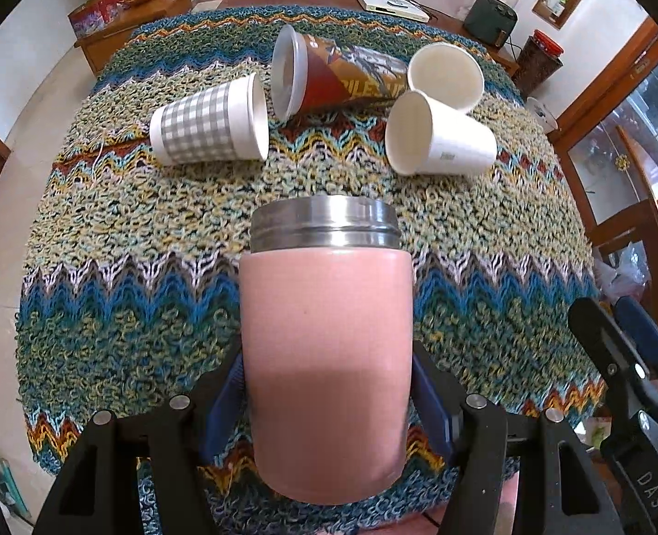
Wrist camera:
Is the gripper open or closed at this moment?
Open, around the container
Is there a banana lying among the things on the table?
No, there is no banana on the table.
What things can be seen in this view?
A pink container with a metal rim, several paper cups, a multicoloured woven cloth and the black and blue gripper are in view.
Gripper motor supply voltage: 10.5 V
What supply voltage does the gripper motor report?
10.5 V
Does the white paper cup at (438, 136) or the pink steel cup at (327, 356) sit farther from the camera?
the white paper cup
